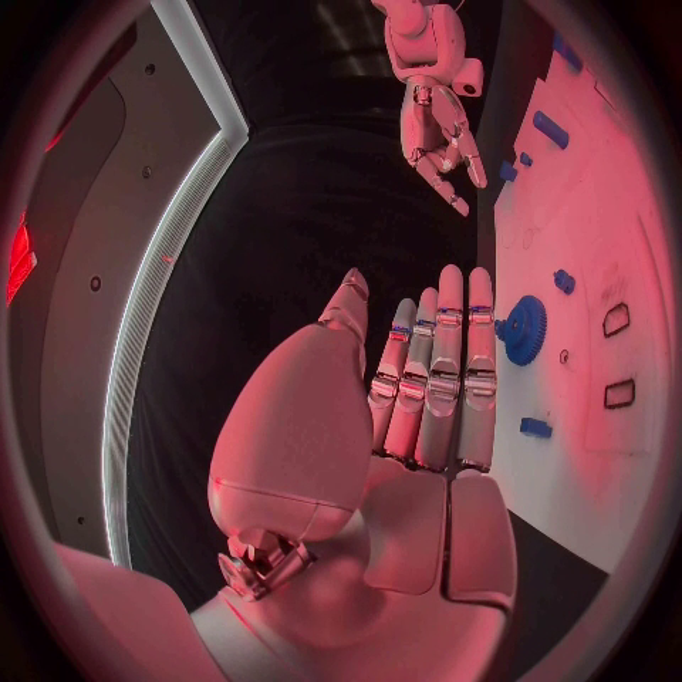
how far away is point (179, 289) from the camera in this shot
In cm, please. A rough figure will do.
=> I'd say 83 centimeters.
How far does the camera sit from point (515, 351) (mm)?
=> That's 149 millimeters.
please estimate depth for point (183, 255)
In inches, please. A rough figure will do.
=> About 35 inches from the camera.
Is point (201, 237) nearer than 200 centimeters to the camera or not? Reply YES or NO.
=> YES
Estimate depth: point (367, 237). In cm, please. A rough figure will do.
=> I'd estimate 68 centimeters.
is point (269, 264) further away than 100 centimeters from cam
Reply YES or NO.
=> NO
